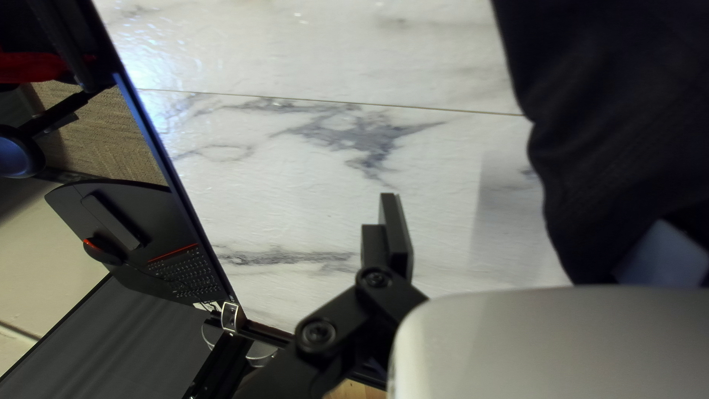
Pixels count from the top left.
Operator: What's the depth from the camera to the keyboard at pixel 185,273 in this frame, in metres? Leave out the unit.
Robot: 0.818
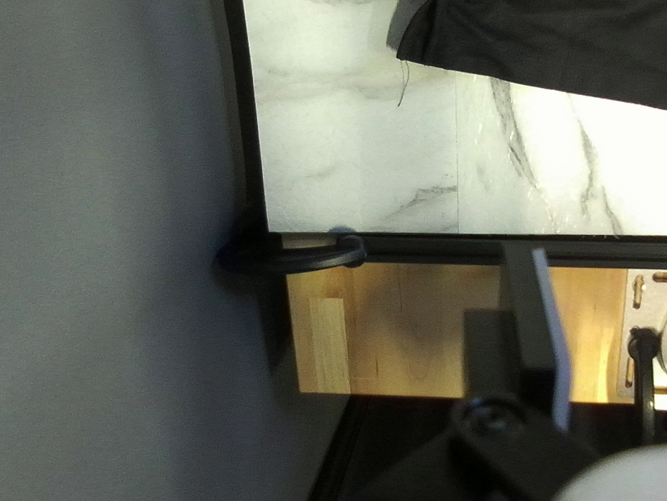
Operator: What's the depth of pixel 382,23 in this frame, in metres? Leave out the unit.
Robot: 0.566
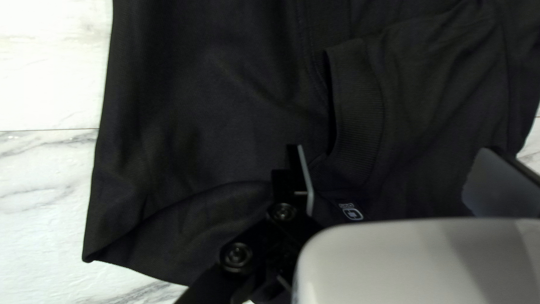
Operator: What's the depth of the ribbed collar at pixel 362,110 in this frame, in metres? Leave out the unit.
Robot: 0.182
